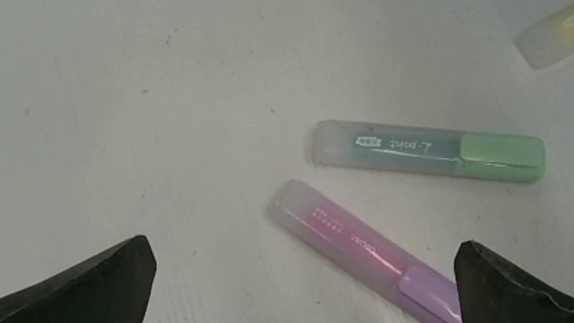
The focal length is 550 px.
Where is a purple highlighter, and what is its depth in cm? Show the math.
Pixel: (315, 219)
Edges: (362, 280), (388, 242)
Size in the image = √((388 - 362)² + (280 - 242)²) = 46 px
Real size ≈ 2.3 cm
Depth = focal length · real size / size in the image = 550 · 2.3 / 46 = 27.5 cm
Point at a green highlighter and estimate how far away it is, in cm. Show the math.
Pixel: (343, 143)
Edges: (313, 142), (545, 161)
Size in the image = √((545 - 313)² + (161 - 142)²) = 233 px
Real size ≈ 11.7 cm
Depth = focal length · real size / size in the image = 550 · 11.7 / 233 = 27.6 cm
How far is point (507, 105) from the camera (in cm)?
30.0
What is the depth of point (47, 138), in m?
0.298
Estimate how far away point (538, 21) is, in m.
0.313
